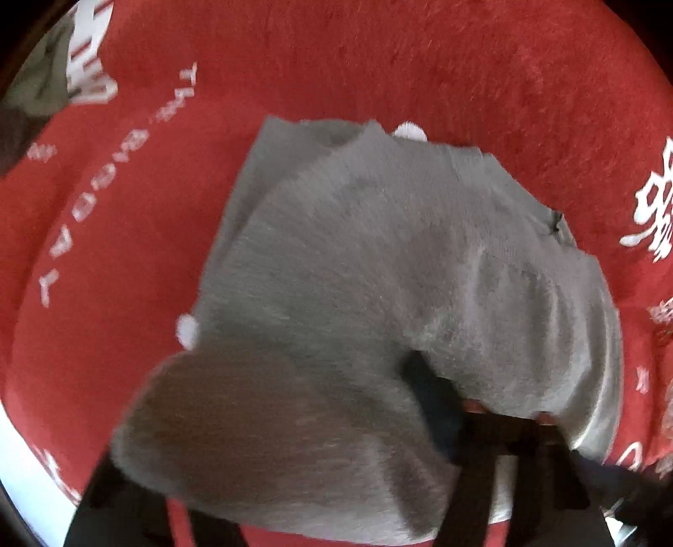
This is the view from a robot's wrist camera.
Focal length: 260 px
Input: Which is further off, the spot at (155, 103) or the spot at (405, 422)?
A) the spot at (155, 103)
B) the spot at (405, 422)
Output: A
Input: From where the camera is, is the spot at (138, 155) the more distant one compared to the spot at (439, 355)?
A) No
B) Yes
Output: B
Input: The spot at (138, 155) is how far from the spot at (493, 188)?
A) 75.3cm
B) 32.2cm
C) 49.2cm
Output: B
